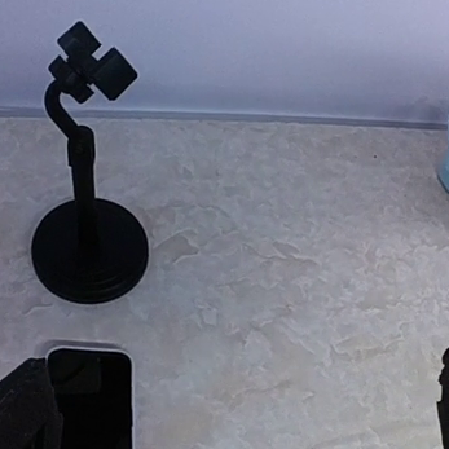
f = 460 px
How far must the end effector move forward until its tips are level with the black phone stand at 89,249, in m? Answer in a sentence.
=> Projected onto the approach axis, the distance from the fingertips to the black phone stand at 89,249 comes to 0.260 metres.
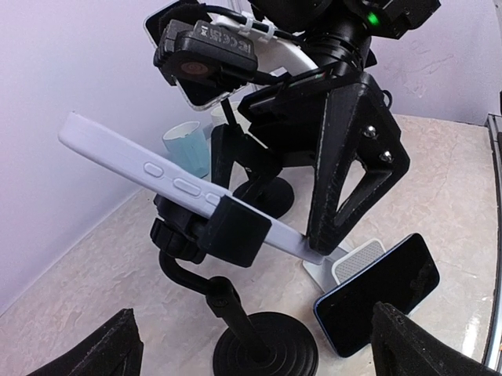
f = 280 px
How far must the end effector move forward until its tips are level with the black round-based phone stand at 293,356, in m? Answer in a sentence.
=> Projected onto the approach axis, the distance from the fingertips to the black round-based phone stand at 293,356 comes to 0.080 metres.
